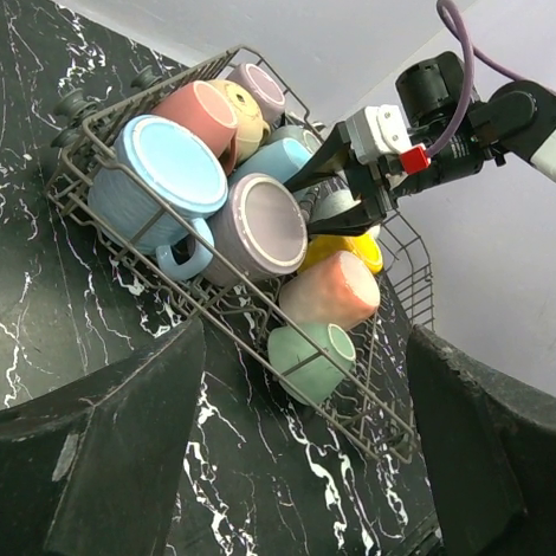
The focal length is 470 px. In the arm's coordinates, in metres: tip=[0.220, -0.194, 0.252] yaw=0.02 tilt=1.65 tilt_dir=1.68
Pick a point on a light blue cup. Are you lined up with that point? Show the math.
Light blue cup: at (173, 162)
Going straight down, the gripper lands at: (4, 518)
Gap right in the picture ≈ -0.022 m (measured parallel to the ground, though from here the point appears right of the landing spot)
Gap up in the picture ≈ 0.253 m
Picture right, in the arm's axes = (cos(yaw), sin(yaw)) = (cos(0.02), sin(0.02)) = (1.000, 0.020)
Picture up, in the arm's axes = (-sin(yaw), cos(yaw)) = (-0.020, 1.000)
Move = gap right * picture right + gap up * picture up = -0.022 * (1.000, 0.020) + 0.253 * (-0.020, 1.000) = (-0.027, 0.253) m
New position = tip + move = (0.220, -0.194) + (-0.027, 0.253) = (0.193, 0.059) m
Distance to move = sqrt((-0.027)^2 + 0.253^2) = 0.254 m
Lined up (within 0.02 m)? 0.254 >= 0.02, so no
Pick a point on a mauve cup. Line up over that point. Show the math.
Mauve cup: at (260, 227)
Going straight down, the gripper lands at: (4, 518)
Gap right in the picture ≈ 0.076 m
Gap up in the picture ≈ 0.256 m
Picture right, in the arm's axes = (cos(yaw), sin(yaw)) = (cos(0.02), sin(0.02)) = (1.000, 0.020)
Picture up, in the arm's axes = (-sin(yaw), cos(yaw)) = (-0.020, 1.000)
Move = gap right * picture right + gap up * picture up = 0.076 * (1.000, 0.020) + 0.256 * (-0.020, 1.000) = (0.071, 0.258) m
New position = tip + move = (0.220, -0.194) + (0.071, 0.258) = (0.291, 0.064) m
Distance to move = sqrt(0.071^2 + 0.258^2) = 0.268 m
Lined up to begin with (within 0.02 m)? 0.268 >= 0.02, so no
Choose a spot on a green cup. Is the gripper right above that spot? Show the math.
Green cup: at (318, 377)
Going straight down, the gripper lands at: (4, 518)
Gap right in the picture ≈ 0.197 m
Gap up in the picture ≈ 0.166 m
Picture right, in the arm's axes = (cos(yaw), sin(yaw)) = (cos(0.02), sin(0.02)) = (1.000, 0.020)
Picture up, in the arm's axes = (-sin(yaw), cos(yaw)) = (-0.020, 1.000)
Move = gap right * picture right + gap up * picture up = 0.197 * (1.000, 0.020) + 0.166 * (-0.020, 1.000) = (0.194, 0.170) m
New position = tip + move = (0.220, -0.194) + (0.194, 0.170) = (0.414, -0.024) m
Distance to move = sqrt(0.194^2 + 0.170^2) = 0.258 m
Lined up (within 0.02 m)? 0.258 >= 0.02, so no
